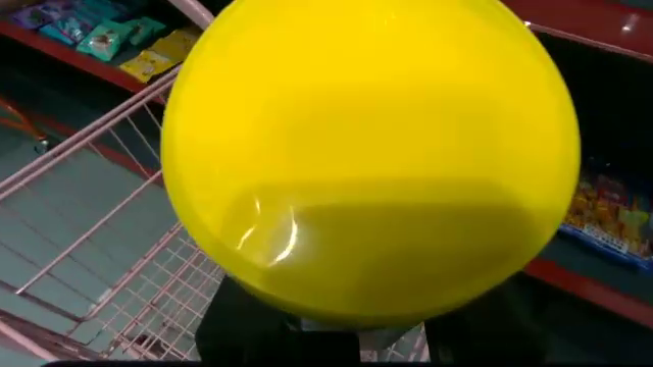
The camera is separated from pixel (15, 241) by 1142 mm.
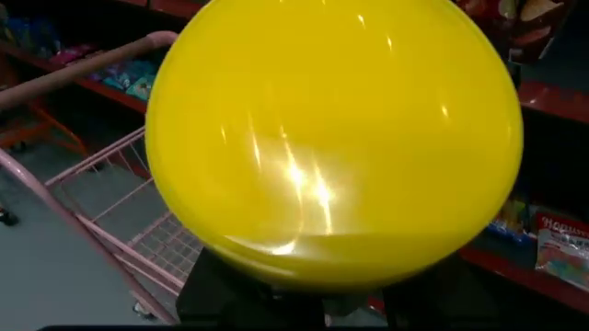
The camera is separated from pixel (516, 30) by 519 mm.
